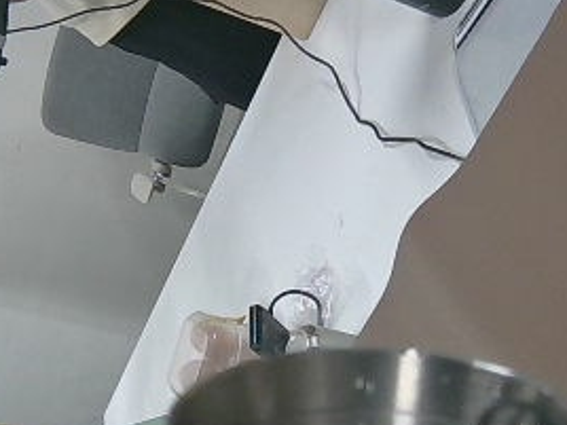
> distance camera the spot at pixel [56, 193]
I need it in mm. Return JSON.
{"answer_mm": 2666}
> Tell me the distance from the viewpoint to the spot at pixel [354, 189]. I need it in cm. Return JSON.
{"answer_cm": 95.8}
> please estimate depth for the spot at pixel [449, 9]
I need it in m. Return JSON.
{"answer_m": 0.867}
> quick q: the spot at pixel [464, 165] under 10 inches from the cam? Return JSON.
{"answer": false}
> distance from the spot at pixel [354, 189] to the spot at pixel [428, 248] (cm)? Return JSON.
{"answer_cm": 36.3}
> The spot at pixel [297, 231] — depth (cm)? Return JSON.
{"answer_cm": 105.9}
